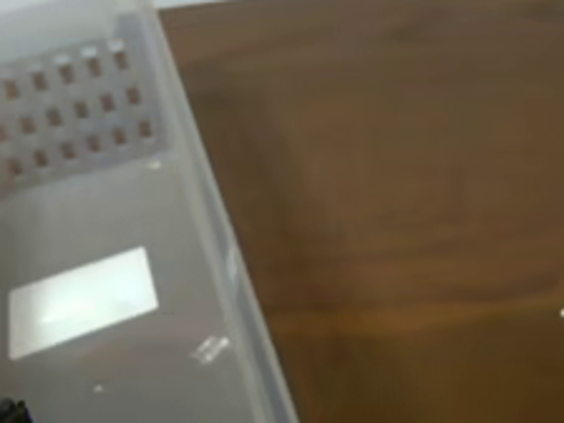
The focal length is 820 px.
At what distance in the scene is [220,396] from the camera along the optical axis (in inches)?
12.34

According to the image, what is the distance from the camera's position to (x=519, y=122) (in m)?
0.41

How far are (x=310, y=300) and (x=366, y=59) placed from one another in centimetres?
20.9

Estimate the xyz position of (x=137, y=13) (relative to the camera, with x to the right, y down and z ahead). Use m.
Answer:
(-0.068, -0.096, 0.404)

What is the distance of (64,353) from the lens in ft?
1.15

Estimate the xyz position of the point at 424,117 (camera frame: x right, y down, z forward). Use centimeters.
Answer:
(7.8, -5.1, 43.6)

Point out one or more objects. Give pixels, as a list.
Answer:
- white basket (255, 373)

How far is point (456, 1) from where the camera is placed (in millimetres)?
542

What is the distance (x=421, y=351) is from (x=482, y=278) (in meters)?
0.04

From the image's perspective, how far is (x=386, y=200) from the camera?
38.7 cm

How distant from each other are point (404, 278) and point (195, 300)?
0.292 feet

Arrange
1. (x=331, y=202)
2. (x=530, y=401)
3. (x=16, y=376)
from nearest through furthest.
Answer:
(x=530, y=401), (x=16, y=376), (x=331, y=202)

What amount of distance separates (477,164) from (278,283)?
11.6cm

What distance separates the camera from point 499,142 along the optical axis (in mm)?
402

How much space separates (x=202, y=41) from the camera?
565 mm

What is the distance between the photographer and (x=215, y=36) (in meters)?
0.57

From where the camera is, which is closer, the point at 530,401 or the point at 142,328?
the point at 530,401
